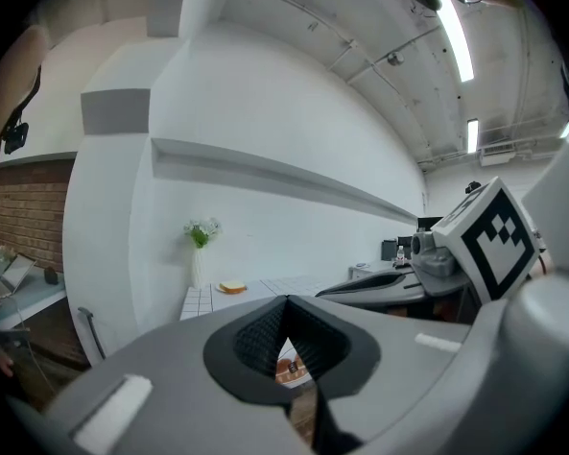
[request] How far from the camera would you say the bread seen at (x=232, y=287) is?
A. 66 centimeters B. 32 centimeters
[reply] A
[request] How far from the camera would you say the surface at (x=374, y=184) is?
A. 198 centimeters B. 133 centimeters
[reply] B
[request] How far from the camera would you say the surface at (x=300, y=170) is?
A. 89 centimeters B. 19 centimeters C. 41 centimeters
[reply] A
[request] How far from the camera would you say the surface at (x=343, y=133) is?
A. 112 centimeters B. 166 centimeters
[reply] A
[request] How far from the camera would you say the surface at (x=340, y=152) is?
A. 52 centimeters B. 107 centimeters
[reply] B
